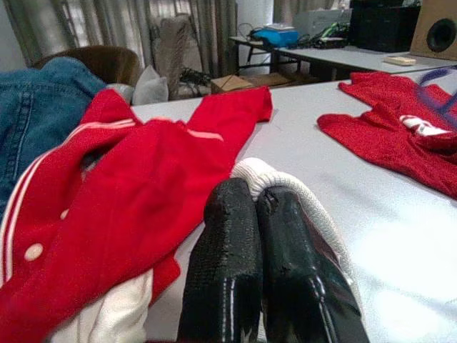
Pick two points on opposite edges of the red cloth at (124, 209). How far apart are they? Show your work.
True size ≈ 14.9 cm
Endpoints: (36, 158), (180, 242)
Apparent size = √((180 - 36)² + (242 - 158)²) = 167 px
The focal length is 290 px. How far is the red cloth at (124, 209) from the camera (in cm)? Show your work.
Depth = focal length × true size / apparent size = 290 × 14.9 / 167 = 25.9 cm
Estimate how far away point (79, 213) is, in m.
0.22
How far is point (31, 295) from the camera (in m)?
0.18
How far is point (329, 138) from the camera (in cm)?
48.9
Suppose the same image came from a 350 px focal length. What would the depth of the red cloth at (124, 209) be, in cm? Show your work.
Depth = focal length × true size / apparent size = 350 × 14.9 / 167 = 31.2 cm
